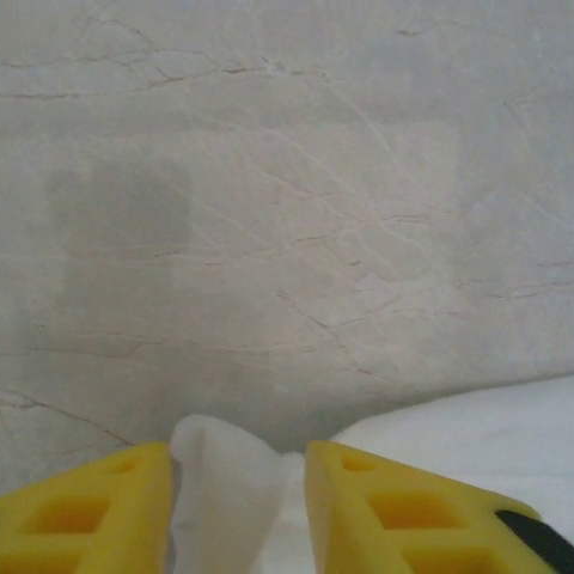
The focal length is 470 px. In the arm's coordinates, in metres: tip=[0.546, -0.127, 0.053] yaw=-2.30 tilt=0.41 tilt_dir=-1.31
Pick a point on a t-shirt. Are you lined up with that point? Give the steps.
T-shirt: at (223, 480)
Spot straight below the gripper: (212, 417)
Gap right in the image: about 0.001 m
Gap up in the image: about -0.013 m
Image right, in the arm's axes = (cos(yaw), sin(yaw)) = (cos(-2.30), sin(-2.30)) = (-0.666, -0.746)
Image up, in the arm's axes = (-sin(yaw), cos(yaw)) = (0.746, -0.666)
Move = gap right * image right + gap up * image up = 0.001 * (-0.666, -0.746) + (-0.013) * (0.746, -0.666) = (-0.010, 0.008) m
Goal = tip + move = (0.546, -0.127) + (-0.010, 0.008) = (0.536, -0.119) m
Distance to move = sqrt((-0.010)^2 + 0.008^2) = 0.013 m
Lined up (within 0.02 m)? 0.013 < 0.02, so yes
